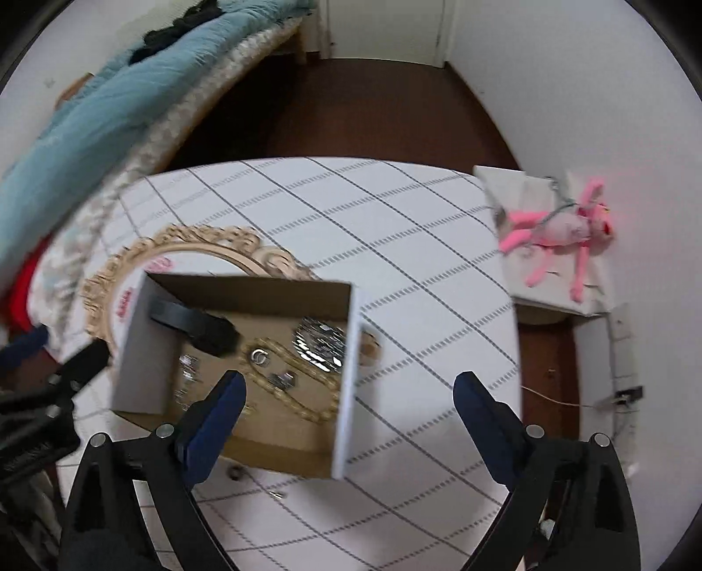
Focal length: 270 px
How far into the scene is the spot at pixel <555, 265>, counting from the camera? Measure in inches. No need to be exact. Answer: 22 inches
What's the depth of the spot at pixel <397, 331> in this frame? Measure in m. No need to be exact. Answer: 0.23 metres
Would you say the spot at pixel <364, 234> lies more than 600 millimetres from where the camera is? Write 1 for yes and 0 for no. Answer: 0
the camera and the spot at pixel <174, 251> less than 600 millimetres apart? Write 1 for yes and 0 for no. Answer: 1
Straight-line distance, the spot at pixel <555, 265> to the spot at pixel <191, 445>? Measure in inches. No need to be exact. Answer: 30 inches
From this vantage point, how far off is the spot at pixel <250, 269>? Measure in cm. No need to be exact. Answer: 25 centimetres
